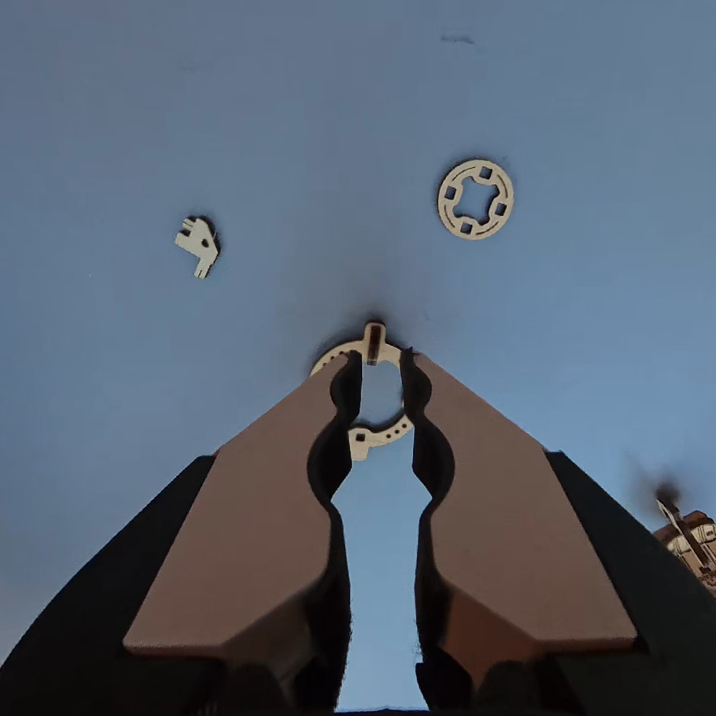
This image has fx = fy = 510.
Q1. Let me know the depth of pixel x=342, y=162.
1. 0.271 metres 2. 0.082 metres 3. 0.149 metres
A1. 3. 0.149 metres

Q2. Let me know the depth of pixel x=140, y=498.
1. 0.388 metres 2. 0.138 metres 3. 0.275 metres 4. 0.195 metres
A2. 4. 0.195 metres

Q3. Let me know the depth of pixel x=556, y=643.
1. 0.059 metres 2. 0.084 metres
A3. 1. 0.059 metres

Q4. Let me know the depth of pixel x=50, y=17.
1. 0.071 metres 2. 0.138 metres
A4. 2. 0.138 metres

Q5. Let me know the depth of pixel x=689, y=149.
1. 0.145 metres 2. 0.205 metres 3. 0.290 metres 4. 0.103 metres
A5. 1. 0.145 metres

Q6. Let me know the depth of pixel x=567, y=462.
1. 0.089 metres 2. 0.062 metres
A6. 1. 0.089 metres

